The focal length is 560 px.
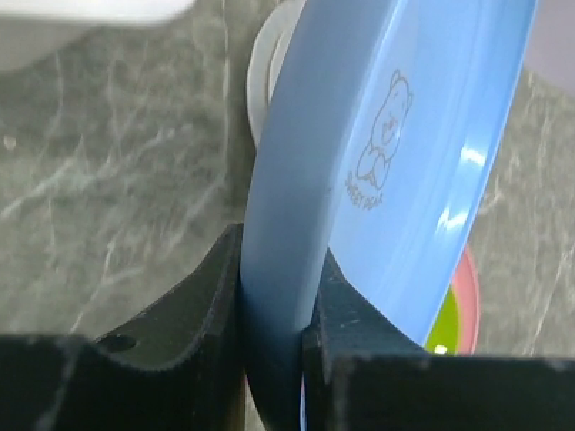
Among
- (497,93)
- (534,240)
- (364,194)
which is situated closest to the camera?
(364,194)

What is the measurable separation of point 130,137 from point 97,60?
55mm

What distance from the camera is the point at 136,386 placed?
0.04 metres

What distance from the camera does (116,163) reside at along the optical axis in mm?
369

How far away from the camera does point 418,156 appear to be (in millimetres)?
216

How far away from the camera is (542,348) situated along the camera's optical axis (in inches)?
27.23

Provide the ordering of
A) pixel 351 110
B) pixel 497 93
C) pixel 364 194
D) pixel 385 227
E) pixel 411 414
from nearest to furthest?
pixel 411 414 < pixel 351 110 < pixel 364 194 < pixel 385 227 < pixel 497 93

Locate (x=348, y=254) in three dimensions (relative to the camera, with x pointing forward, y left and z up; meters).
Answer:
(0.185, -0.020, -0.013)

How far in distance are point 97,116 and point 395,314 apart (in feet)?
0.79

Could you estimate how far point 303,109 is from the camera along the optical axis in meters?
0.09

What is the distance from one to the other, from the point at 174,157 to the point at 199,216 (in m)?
0.04

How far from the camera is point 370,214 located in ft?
0.63

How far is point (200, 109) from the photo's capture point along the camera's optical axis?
0.41 metres

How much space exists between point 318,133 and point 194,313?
35 mm

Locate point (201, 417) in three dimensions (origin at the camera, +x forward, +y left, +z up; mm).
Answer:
(70, 10, -25)

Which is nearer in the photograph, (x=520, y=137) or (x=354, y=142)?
(x=354, y=142)

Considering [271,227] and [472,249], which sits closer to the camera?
[271,227]

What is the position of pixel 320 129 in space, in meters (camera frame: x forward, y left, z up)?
(0.089, -0.005, 0.014)

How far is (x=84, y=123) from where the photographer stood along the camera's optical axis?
358 mm

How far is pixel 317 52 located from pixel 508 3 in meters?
0.16

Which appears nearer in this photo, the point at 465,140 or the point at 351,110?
the point at 351,110

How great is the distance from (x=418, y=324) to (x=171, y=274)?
0.20 metres

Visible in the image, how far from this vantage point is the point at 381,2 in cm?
8.4
